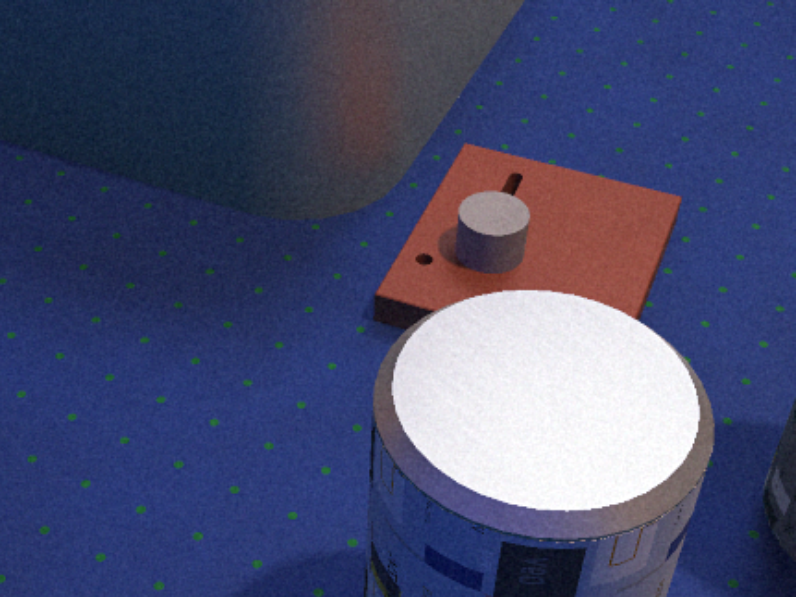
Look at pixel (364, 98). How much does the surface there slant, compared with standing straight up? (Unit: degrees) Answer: 0 degrees
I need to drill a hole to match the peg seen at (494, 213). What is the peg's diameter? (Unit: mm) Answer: 25 mm
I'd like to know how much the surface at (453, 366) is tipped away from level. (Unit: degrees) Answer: 0 degrees
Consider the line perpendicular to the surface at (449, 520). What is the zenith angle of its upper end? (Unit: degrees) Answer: 88 degrees
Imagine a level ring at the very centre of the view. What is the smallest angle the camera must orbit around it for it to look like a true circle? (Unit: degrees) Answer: 48 degrees
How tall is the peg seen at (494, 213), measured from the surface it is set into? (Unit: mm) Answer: 17 mm
